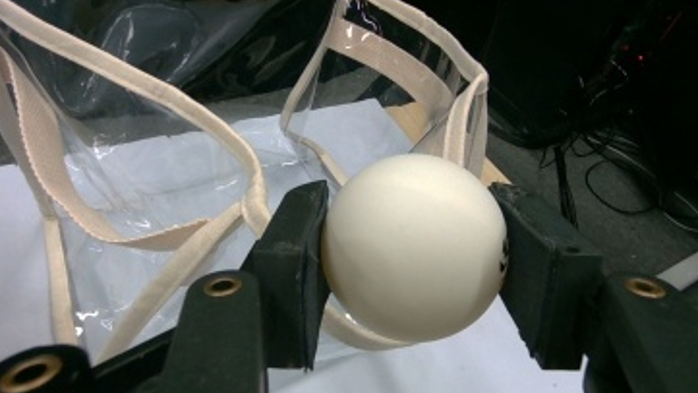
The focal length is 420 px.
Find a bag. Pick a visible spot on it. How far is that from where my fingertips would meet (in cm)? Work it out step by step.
Where the fingertips would meet: at (407, 215), depth ≈ 11.2 cm
Bag: at (196, 86), depth ≈ 31.6 cm
Ahead = object depth - fingertip depth = 31.6 - 11.2 = 20.4 cm
Right of the fingertips ≈ -14.3 cm
Down from the fingertips ≈ -8.6 cm
Distance = √(ahead² + right² + down²) = √(20.4² + (-14.3)² + (-8.6)²) = 26.4 cm
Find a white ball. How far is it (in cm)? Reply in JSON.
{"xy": [412, 252], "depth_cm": 7.8}
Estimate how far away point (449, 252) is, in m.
0.079
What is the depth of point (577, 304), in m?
0.071
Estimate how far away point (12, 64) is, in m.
0.203
